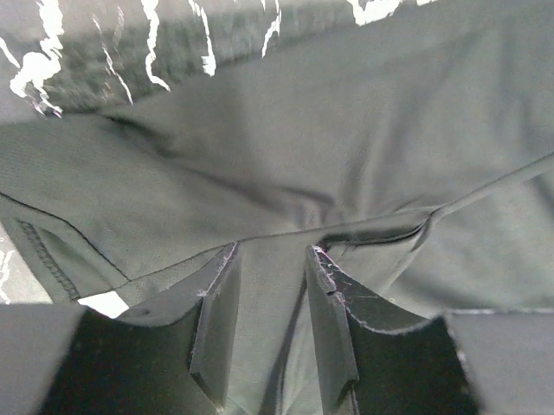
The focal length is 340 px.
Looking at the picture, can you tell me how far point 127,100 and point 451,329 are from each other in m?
0.162

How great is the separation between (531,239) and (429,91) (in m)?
0.137

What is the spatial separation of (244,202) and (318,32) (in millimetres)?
92

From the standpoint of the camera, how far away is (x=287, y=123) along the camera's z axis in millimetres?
170

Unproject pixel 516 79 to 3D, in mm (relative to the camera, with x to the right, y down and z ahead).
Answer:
(135, -75, 189)

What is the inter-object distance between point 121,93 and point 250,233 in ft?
0.307

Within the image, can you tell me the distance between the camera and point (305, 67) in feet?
0.541

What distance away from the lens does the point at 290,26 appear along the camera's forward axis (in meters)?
0.161

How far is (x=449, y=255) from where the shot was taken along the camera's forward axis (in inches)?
8.71

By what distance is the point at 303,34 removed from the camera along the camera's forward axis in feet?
0.534

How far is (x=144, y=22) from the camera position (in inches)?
5.83

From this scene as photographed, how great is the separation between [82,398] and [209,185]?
0.142 meters

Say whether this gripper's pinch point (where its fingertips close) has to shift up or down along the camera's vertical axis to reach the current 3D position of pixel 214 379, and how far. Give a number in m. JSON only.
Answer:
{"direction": "down", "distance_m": 0.026}

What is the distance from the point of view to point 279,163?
175 mm

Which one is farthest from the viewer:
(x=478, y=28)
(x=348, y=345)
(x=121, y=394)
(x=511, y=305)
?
(x=511, y=305)

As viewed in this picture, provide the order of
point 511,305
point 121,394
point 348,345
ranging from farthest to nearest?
point 511,305 > point 348,345 > point 121,394

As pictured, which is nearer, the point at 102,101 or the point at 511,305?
the point at 102,101

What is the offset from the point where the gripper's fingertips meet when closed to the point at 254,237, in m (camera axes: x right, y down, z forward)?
(-0.012, -0.004, 0.040)

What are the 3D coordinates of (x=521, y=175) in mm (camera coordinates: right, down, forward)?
(155, -22, 213)

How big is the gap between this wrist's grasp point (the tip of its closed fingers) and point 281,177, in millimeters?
47

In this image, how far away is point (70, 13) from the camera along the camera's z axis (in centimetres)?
14.2

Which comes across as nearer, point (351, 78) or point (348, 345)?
point (348, 345)

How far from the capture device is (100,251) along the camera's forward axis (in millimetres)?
175

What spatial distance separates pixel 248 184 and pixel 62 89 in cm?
9.5

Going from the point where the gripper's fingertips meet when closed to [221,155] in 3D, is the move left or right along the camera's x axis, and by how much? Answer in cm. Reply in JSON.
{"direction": "left", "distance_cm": 2.7}

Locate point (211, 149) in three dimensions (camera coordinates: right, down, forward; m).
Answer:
(-0.033, -0.030, 0.167)

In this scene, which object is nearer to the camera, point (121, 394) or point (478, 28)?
point (121, 394)
